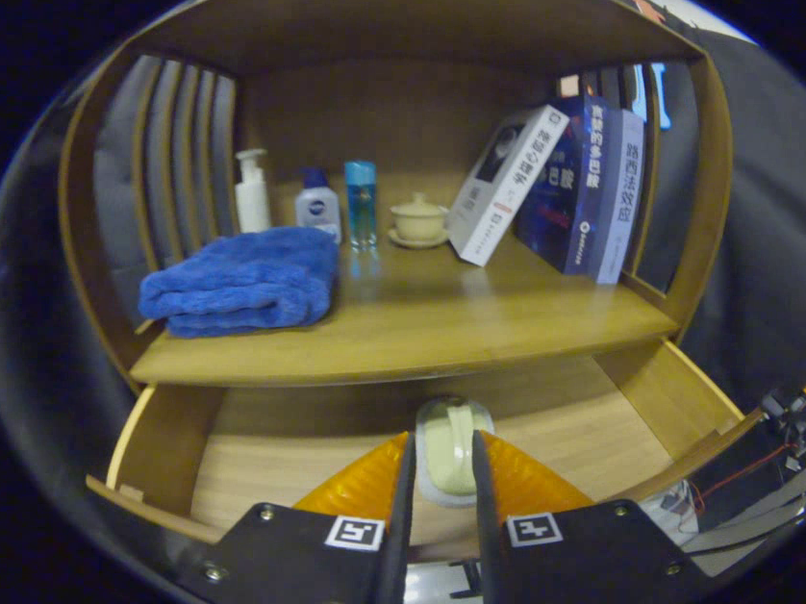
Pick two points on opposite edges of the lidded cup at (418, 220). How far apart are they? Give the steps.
Actual size ≈ 7.4 cm
Edges: (391, 220), (445, 220)
Size in pixels = 445 − 391 = 54 px
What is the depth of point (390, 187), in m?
0.464
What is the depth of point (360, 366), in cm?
21.4
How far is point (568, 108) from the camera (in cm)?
28.2
